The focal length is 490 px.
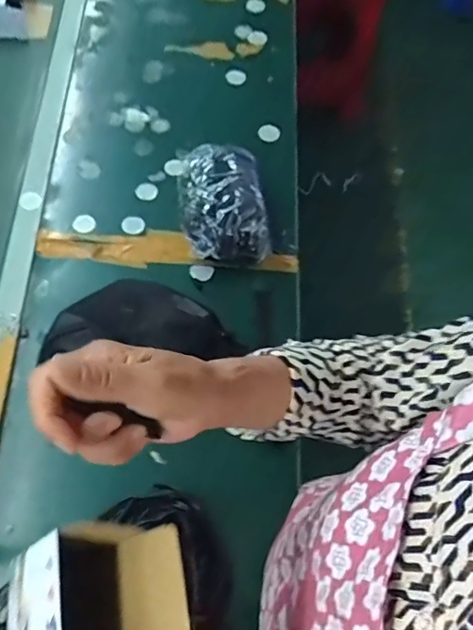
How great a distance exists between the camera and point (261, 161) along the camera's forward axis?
37.75 inches

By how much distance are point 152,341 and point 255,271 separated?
0.223m

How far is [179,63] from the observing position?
987mm

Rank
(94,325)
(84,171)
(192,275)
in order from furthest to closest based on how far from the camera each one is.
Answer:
1. (84,171)
2. (192,275)
3. (94,325)

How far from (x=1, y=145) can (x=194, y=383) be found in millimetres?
794

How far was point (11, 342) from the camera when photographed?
661 mm

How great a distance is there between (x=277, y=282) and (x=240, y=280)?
58 mm

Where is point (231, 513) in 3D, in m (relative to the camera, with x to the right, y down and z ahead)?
(-0.006, 0.248, 0.573)

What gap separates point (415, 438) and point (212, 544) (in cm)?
32.4

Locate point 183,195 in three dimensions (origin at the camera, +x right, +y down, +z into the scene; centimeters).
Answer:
(-8.6, -16.4, 76.9)

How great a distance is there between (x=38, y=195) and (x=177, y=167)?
0.225 meters

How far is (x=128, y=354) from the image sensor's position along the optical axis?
0.844 ft

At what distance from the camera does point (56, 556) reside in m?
0.274

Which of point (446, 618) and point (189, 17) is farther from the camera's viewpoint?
point (189, 17)

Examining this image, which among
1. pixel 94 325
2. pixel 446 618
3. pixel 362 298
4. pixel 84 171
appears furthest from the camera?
pixel 362 298

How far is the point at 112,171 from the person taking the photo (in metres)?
0.843

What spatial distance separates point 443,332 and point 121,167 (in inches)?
25.22

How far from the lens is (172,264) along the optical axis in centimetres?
76.9

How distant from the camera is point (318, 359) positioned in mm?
366

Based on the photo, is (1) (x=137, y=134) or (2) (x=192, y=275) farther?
(1) (x=137, y=134)

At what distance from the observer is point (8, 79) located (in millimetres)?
946

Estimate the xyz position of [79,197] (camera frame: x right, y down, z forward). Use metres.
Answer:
(-0.259, -0.179, 0.816)

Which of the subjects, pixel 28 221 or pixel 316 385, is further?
pixel 28 221
